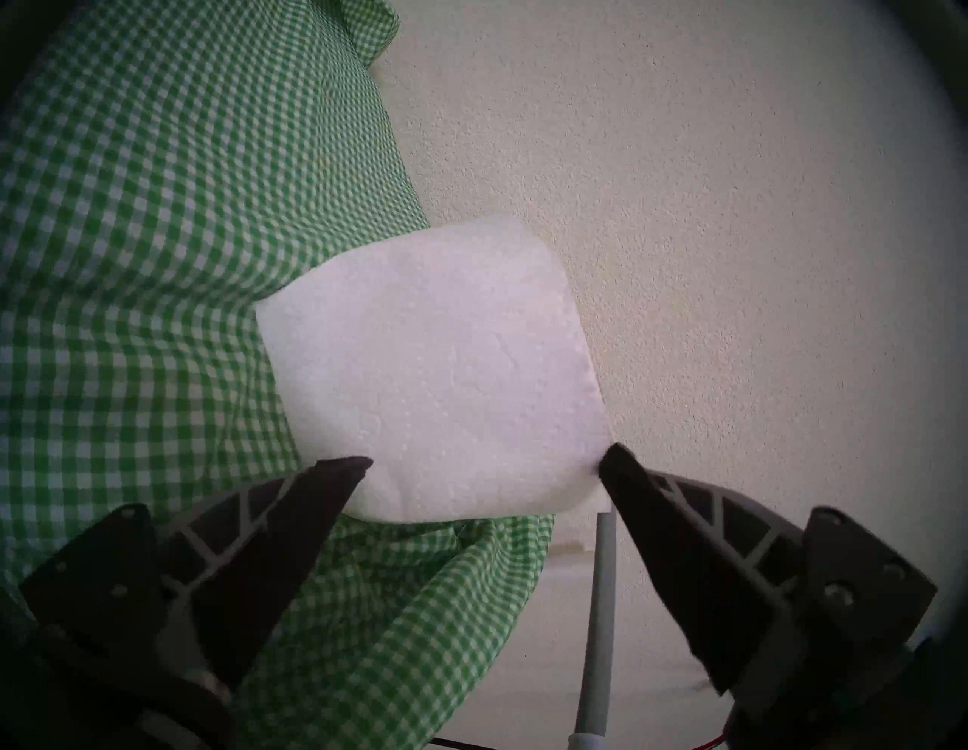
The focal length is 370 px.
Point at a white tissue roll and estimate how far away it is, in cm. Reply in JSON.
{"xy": [428, 352], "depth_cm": 11.7}
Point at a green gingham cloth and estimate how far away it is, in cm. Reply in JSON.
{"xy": [196, 149], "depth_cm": 8.8}
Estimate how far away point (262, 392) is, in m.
0.108
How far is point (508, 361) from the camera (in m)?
0.113
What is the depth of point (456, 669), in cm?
10.8
